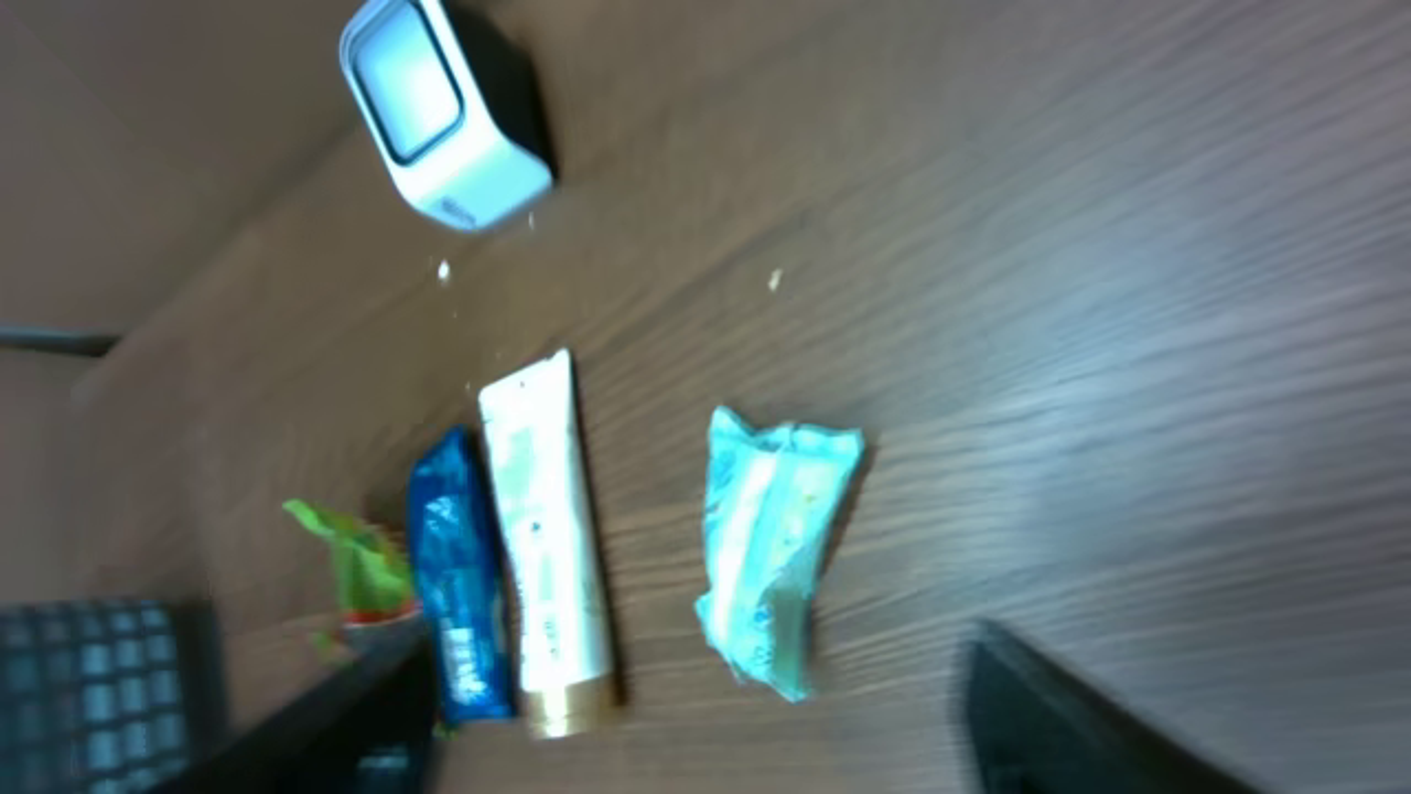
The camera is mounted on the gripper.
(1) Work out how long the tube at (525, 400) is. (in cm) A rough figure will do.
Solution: I'd guess 21 cm.
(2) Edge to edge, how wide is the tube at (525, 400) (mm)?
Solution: Maybe 49 mm.
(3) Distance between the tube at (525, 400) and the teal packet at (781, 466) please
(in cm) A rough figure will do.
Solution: Roughly 19 cm.
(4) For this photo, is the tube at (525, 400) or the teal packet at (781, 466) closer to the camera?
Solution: It's the teal packet.
